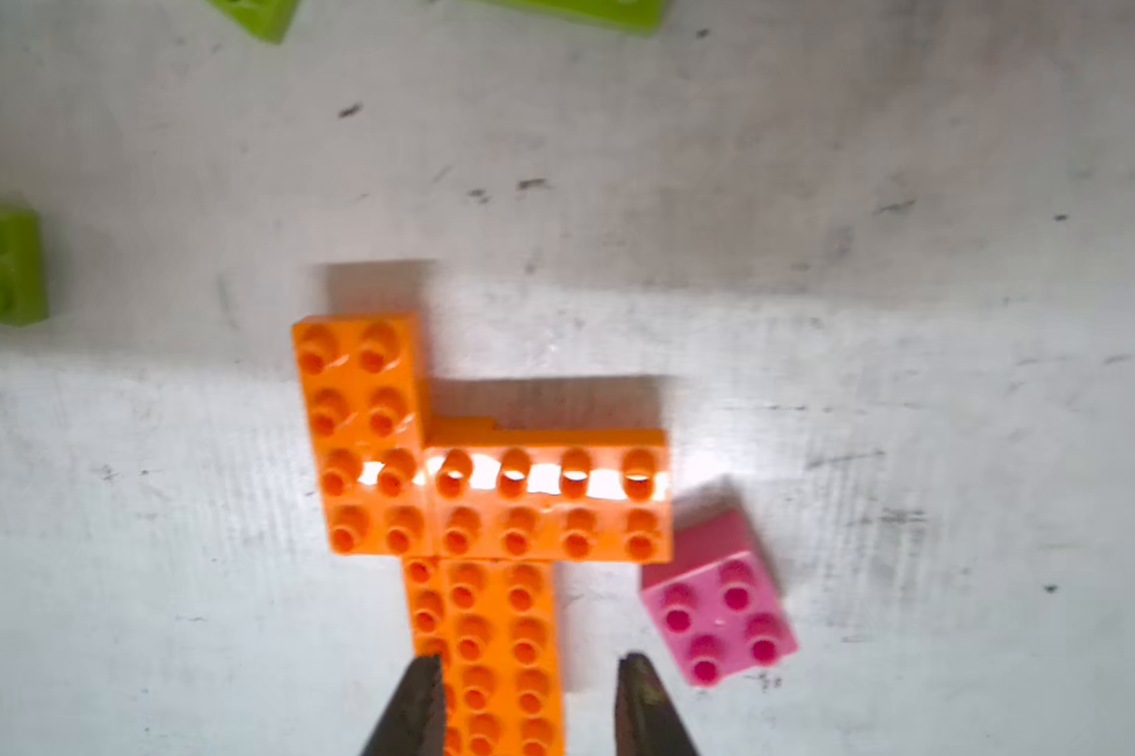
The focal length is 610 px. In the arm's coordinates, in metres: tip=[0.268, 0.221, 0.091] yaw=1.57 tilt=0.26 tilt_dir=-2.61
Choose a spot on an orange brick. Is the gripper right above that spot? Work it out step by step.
Orange brick: pixel (529, 494)
Spot straight below the gripper: (564, 500)
Offset right in the picture: about -0.009 m
Offset up in the picture: about 0.001 m
Picture right, in the arm's axes = (cos(yaw), sin(yaw)) = (cos(1.57), sin(1.57)) = (0.001, 1.000)
Picture up, in the arm's axes = (-sin(yaw), cos(yaw)) = (-1.000, 0.001)
Move = offset right * picture right + offset up * picture up = -0.009 * (0.001, 1.000) + 0.001 * (-1.000, 0.001) = (-0.001, -0.009) m
Goal = tip + move = (0.268, 0.221) + (-0.001, -0.009) = (0.267, 0.212) m
Length of the move = sqrt((-0.001)^2 + (-0.009)^2) = 0.009 m
Lined up (within 0.02 m)? 0.009 < 0.02, so yes
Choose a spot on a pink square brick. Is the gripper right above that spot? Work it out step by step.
Pink square brick: pixel (711, 600)
Spot straight below the gripper: (564, 500)
Offset right in the picture: about 0.039 m
Offset up in the picture: about -0.026 m
Picture right, in the arm's axes = (cos(yaw), sin(yaw)) = (cos(1.57), sin(1.57)) = (0.001, 1.000)
Picture up, in the arm's axes = (-sin(yaw), cos(yaw)) = (-1.000, 0.001)
Move = offset right * picture right + offset up * picture up = 0.039 * (0.001, 1.000) + (-0.026) * (-1.000, 0.001) = (0.026, 0.039) m
Goal = tip + move = (0.268, 0.221) + (0.026, 0.039) = (0.294, 0.260) m
Length of the move = sqrt(0.026^2 + 0.039^2) = 0.047 m
Lined up (within 0.02 m)? 0.047 >= 0.02, so no
